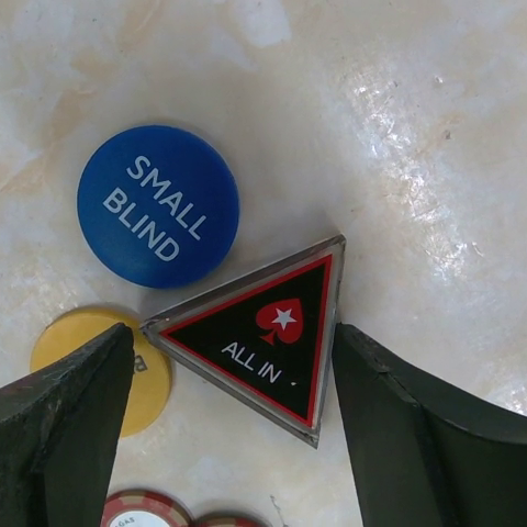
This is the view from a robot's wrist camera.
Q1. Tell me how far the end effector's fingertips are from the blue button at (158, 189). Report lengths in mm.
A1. 49 mm.

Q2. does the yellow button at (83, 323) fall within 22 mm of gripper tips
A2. No.

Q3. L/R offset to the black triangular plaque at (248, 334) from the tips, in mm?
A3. 4 mm right.

